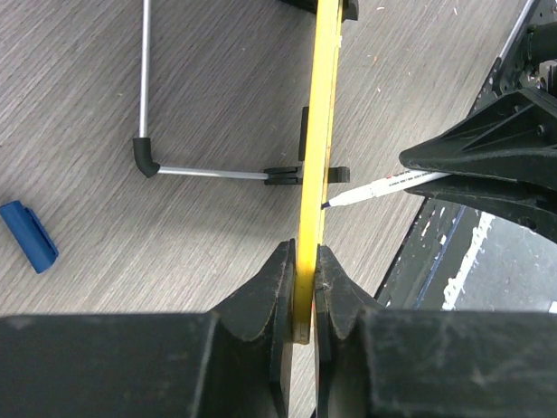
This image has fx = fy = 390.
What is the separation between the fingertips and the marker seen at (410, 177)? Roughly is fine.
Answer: About 116 millimeters.
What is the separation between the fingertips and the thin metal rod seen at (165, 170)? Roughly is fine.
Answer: About 154 millimeters.
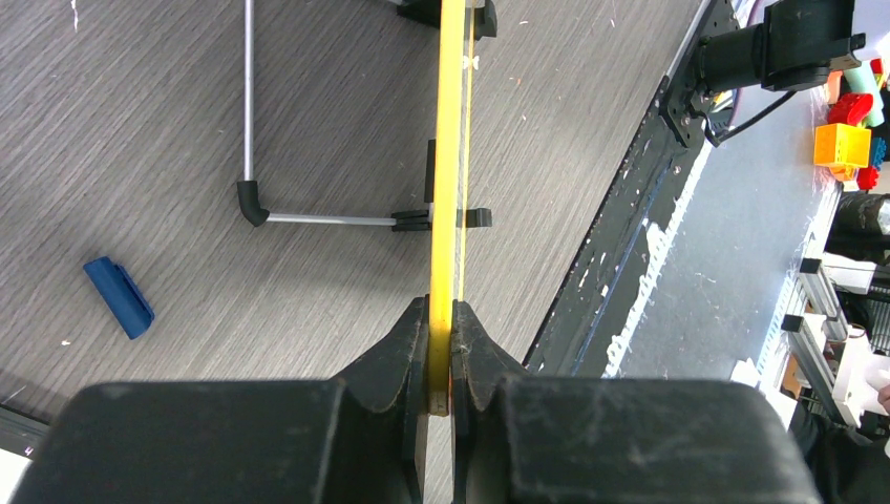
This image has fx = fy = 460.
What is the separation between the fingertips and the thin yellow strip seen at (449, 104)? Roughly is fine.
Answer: About 67 millimeters.
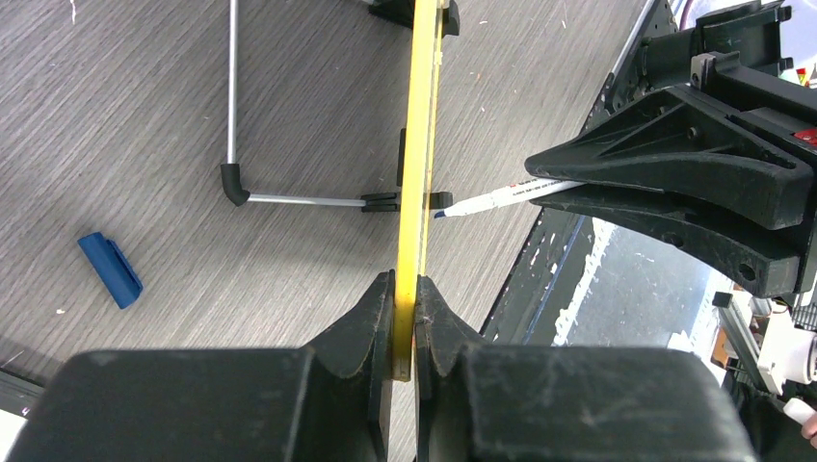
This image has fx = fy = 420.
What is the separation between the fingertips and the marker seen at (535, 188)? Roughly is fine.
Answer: About 112 millimeters.
